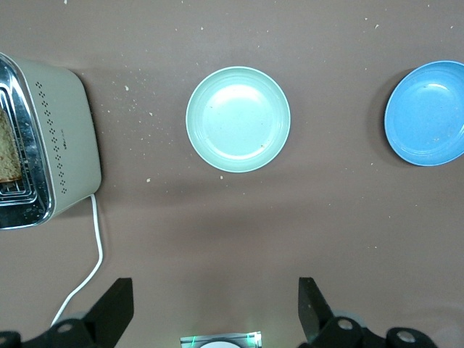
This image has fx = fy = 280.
(1) On a centred gripper, which side is a bumper pad against the toaster least needed, left or right?
Solution: right
(2) Suppose a camera move to centre the toaster is too large. Which side of centre will the toaster end up on, right or left?
Solution: right
